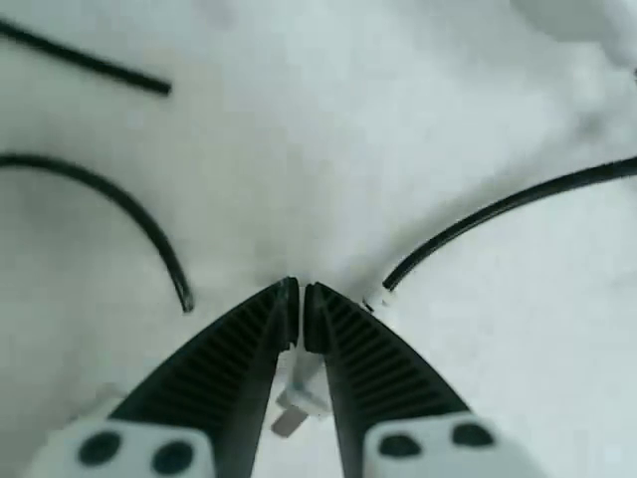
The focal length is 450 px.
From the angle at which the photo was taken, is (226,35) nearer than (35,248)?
Yes

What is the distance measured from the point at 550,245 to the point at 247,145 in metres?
0.082

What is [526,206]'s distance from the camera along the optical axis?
11.3 centimetres

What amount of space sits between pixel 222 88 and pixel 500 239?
0.258 ft

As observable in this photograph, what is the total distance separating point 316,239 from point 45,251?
7.4cm

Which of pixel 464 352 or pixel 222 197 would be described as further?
pixel 464 352

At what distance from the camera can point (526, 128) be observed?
105mm

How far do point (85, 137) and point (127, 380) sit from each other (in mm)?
78

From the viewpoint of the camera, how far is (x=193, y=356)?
98 mm

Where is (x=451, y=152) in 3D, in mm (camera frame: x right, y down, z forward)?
(29, -21, 108)

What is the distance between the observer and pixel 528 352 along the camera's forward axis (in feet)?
0.439

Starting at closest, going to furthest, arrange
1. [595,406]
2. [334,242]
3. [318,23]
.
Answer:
[318,23] < [334,242] < [595,406]

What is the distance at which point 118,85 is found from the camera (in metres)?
0.103

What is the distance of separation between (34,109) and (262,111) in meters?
0.054

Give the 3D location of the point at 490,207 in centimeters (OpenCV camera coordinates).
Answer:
(4.0, -0.8, 11.2)

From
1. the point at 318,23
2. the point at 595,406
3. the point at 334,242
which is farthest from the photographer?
the point at 595,406

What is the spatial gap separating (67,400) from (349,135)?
5.00 inches

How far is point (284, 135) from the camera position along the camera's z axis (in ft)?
0.350

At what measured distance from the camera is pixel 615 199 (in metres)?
0.112

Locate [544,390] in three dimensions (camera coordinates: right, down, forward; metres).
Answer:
(0.068, 0.047, 0.141)

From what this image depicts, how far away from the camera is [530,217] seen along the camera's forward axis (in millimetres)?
115

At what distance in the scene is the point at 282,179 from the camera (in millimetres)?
112

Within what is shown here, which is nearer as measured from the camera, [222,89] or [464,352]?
[222,89]
